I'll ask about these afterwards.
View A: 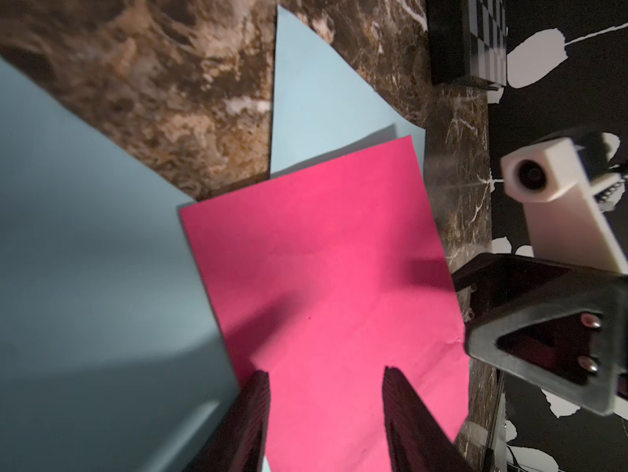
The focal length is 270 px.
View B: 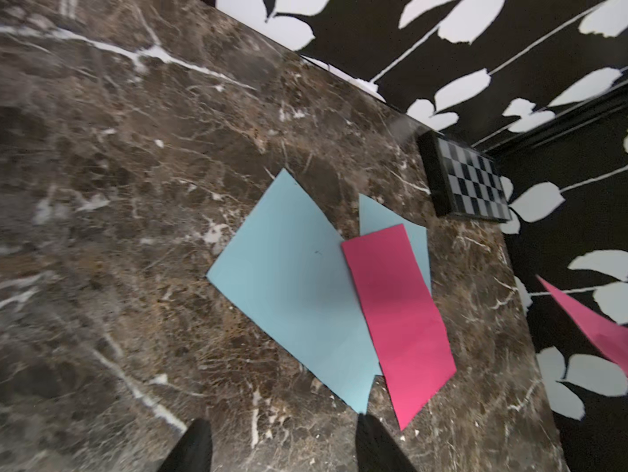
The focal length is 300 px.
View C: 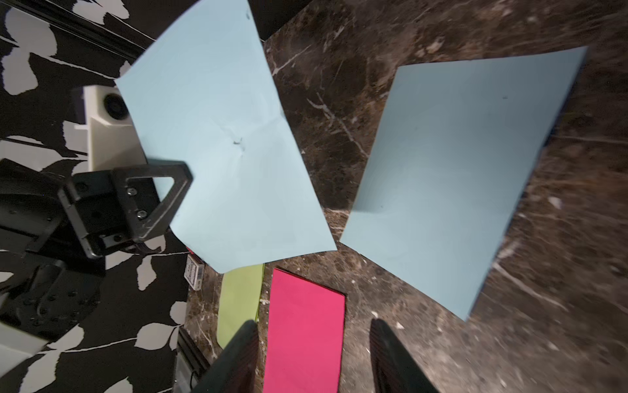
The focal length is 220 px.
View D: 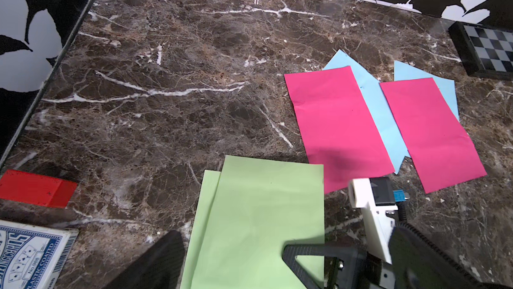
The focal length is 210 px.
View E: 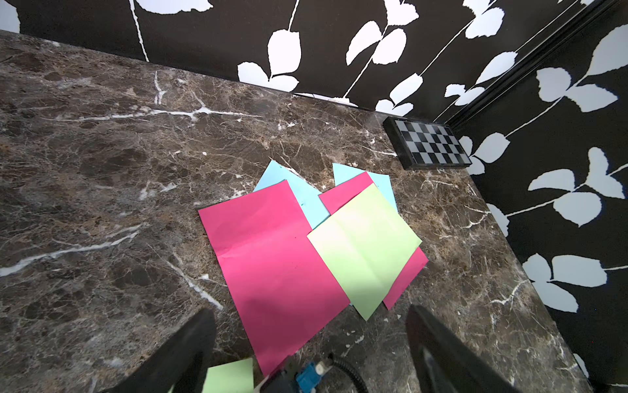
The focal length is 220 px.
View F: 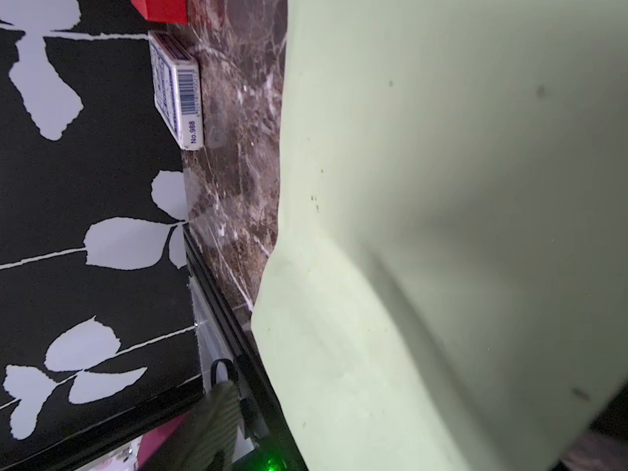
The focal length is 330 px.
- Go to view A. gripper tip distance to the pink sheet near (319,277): 0.04 meters
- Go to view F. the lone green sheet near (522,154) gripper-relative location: right by 0.04 meters, up by 0.06 meters and forward by 0.01 meters
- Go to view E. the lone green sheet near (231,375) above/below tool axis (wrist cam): down by 0.10 meters
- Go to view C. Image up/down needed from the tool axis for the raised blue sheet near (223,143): up
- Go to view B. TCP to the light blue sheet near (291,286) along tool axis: 0.19 meters
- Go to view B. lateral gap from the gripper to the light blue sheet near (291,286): right by 0.01 meters
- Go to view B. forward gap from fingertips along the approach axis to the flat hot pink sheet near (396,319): 0.24 meters
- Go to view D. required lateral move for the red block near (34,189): left
